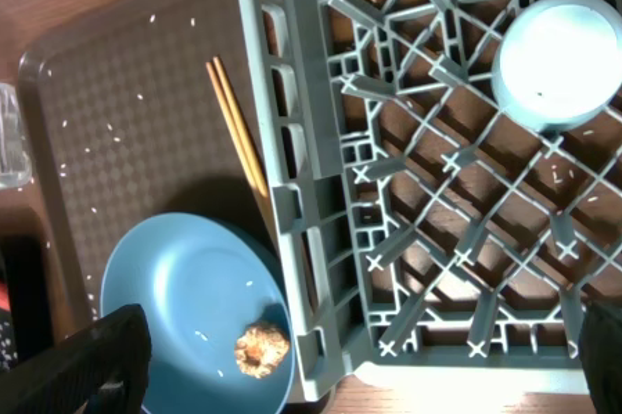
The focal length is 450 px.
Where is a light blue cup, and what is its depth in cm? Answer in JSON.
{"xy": [561, 65], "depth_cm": 20.6}
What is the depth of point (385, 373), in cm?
34.3
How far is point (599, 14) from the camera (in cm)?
19.9
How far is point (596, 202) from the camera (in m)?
0.303
